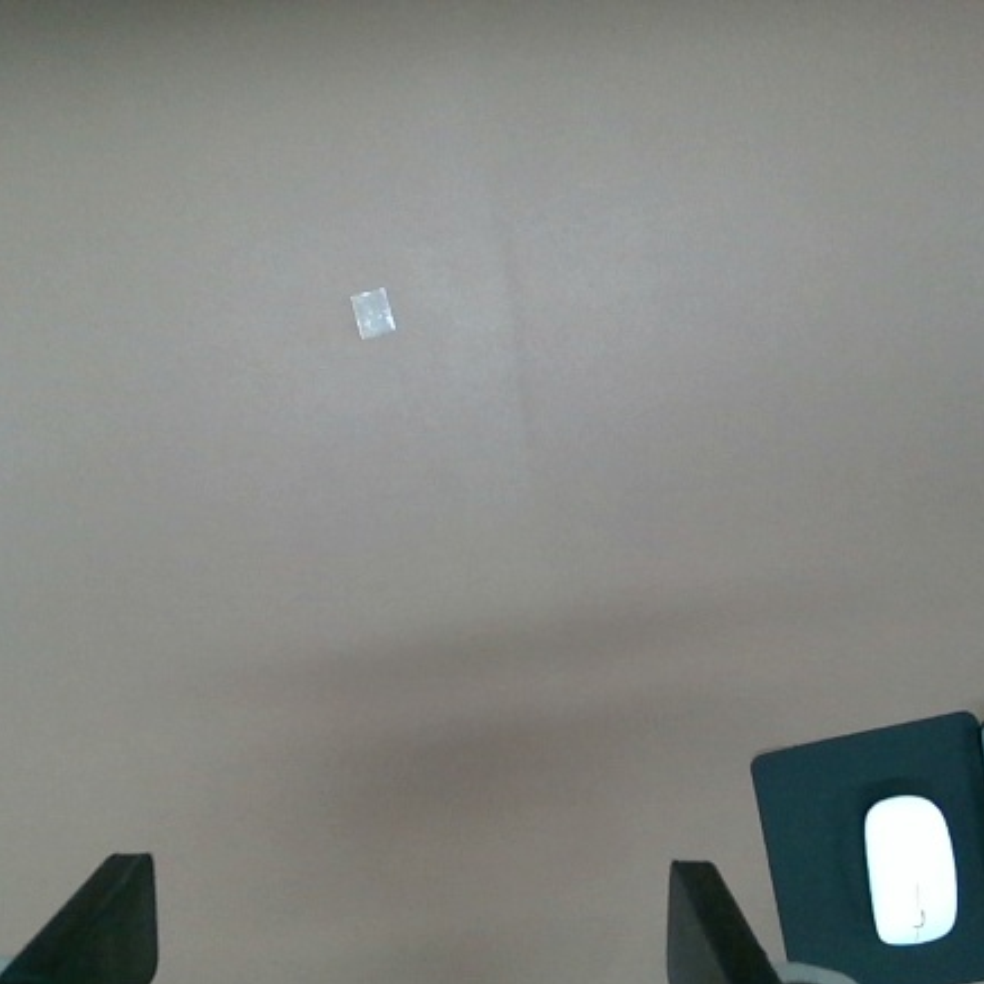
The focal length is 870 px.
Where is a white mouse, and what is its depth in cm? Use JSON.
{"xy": [904, 830], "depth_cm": 61.6}
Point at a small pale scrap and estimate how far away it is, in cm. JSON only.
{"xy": [369, 304], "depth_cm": 59.0}
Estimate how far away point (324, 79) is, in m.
0.571
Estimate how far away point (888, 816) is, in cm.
61.7
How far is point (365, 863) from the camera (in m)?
0.642
